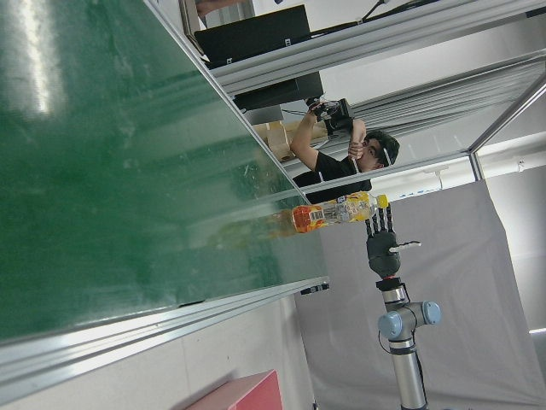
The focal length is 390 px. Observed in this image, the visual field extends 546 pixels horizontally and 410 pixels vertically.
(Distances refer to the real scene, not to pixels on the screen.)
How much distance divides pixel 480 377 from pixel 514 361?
0.480 feet

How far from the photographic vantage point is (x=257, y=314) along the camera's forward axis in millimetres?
1141

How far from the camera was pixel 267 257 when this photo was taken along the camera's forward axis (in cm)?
56.7

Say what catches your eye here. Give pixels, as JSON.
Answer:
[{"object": "person", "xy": [341, 158]}]

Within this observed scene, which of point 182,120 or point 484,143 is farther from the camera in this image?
point 484,143

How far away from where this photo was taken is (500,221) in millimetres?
1630

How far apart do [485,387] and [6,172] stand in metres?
1.851

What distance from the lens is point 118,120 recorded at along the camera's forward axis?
0.228m

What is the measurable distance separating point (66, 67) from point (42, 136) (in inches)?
1.80

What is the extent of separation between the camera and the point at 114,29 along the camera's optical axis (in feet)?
0.817

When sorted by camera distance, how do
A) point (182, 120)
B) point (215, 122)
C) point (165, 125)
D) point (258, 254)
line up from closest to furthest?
point (165, 125)
point (182, 120)
point (215, 122)
point (258, 254)

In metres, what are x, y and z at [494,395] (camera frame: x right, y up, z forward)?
(0.871, -0.755, 1.549)

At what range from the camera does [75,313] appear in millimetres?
165

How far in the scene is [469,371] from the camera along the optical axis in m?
1.580

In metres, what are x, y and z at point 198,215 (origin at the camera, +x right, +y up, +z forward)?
(-0.062, -0.009, 0.320)

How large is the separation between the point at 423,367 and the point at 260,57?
57.42 inches

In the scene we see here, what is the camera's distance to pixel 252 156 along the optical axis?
0.621 meters

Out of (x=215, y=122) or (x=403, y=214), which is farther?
(x=403, y=214)
